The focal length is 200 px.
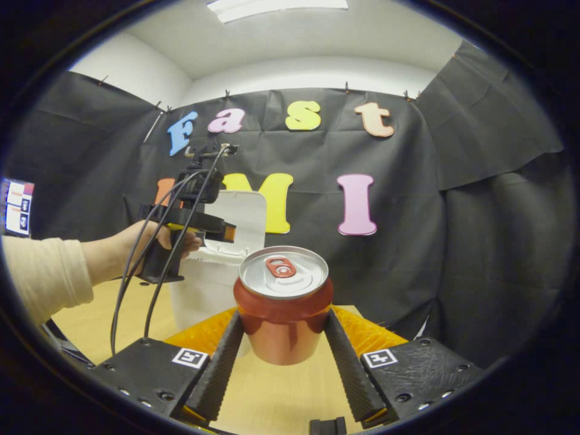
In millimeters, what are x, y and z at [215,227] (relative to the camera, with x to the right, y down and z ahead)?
(-94, 14, 232)

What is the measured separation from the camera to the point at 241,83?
3.608 ft

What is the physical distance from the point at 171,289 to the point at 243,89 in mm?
1453

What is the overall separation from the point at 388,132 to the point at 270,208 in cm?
73.6

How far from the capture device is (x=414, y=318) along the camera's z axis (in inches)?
25.56

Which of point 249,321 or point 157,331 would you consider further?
point 157,331

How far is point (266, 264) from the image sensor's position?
113mm

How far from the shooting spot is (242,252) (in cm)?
53.1

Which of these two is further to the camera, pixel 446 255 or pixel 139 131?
pixel 139 131

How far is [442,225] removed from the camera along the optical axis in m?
0.671

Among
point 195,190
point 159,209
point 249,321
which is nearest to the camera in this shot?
point 249,321

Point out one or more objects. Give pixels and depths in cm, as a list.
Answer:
- open white plastic bin [209,284]: 33.1 cm
- red aluminium pop can [283,304]: 9.0 cm

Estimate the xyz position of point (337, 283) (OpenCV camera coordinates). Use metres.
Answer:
(0.207, 0.323, 0.773)

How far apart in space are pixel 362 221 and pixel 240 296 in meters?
0.746

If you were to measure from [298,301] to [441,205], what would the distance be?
3.021 feet

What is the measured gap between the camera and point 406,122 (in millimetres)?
760

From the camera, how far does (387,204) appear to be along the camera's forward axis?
0.756 meters

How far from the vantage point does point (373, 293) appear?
73.1cm
